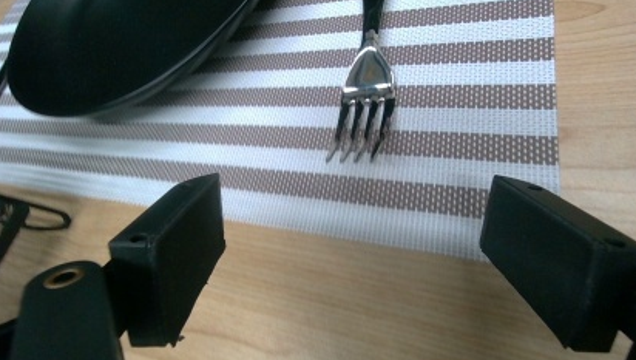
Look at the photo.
**Could you estimate how far the fork at pixel (365, 93) is from the camera? I need it in millimeters.**
Approx. 146 mm.

**Which is further off, the surface at (403, 345) or the surface at (71, 48)?**
The surface at (71, 48).

**Give me the depth of the surface at (510, 164). I need it in millimeters.**
Approx. 121 mm.

**distance camera the surface at (54, 54)
I need it in millimeters.**
Approx. 230 mm.

**what depth is the surface at (625, 175) at
I need it in millimeters.**
Approx. 108 mm.

